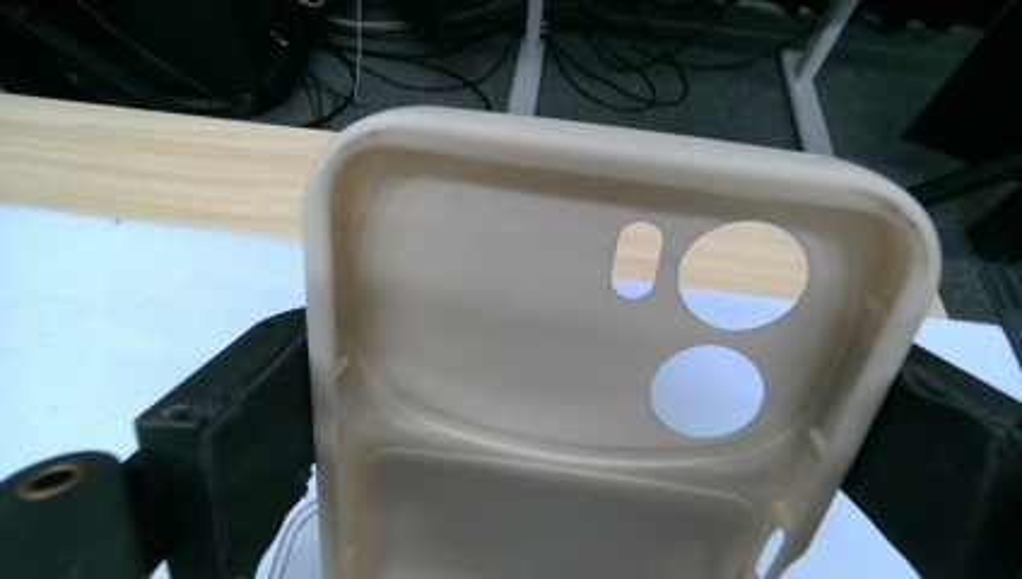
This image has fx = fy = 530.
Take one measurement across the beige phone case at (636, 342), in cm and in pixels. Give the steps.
Real size ≈ 7.9 cm
Endpoints: (309, 342), (909, 342)
Size in the image = 909 - 309 = 600 px
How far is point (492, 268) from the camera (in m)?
0.07
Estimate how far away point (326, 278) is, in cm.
6.9
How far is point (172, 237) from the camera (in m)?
0.24
